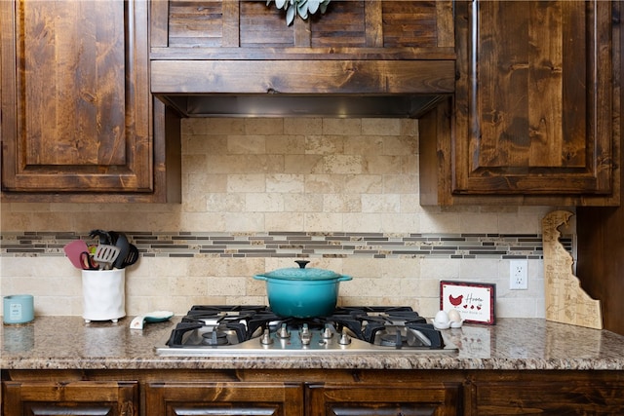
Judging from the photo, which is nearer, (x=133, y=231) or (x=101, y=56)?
(x=101, y=56)

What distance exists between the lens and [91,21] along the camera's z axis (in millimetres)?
1773

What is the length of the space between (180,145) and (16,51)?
26.9 inches

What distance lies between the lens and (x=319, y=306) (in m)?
1.81

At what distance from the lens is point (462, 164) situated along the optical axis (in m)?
1.78

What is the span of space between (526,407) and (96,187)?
164cm

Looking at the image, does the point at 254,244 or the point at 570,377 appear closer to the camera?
the point at 570,377

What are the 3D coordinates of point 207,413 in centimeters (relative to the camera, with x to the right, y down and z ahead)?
(-33, 65, 156)

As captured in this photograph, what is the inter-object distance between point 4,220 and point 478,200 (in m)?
1.99

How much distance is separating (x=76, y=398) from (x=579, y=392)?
5.20 ft

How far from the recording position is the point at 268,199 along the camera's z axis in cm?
215

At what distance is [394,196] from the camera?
7.06 ft

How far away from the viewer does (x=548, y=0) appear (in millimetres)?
1762

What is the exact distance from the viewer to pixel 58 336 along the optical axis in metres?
1.80

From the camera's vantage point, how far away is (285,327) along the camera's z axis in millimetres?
1756

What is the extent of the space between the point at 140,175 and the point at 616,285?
1804 mm

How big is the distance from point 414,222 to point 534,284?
0.58 meters

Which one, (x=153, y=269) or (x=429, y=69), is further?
(x=153, y=269)

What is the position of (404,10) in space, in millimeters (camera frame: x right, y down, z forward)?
(320, -688, 1712)

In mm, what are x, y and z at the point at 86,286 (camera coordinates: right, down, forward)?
(-911, 319, 1988)

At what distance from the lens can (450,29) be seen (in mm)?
1700
